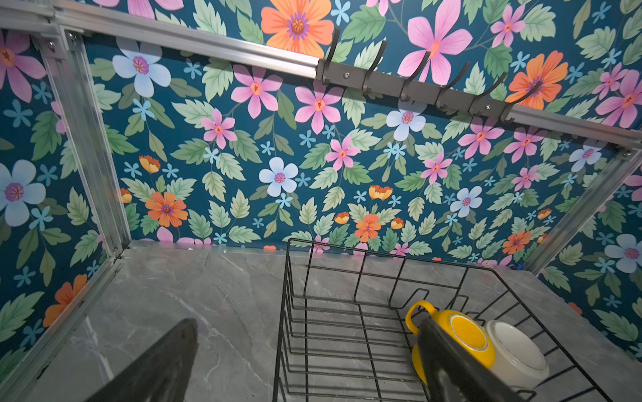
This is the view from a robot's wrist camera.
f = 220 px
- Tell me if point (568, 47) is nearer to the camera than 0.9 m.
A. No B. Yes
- B
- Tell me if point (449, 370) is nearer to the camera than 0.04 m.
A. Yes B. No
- B
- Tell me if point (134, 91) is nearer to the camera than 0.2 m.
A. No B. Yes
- A
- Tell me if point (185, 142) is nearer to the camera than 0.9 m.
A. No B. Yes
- B
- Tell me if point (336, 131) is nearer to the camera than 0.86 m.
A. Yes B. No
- A
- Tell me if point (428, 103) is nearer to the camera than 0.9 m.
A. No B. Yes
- B
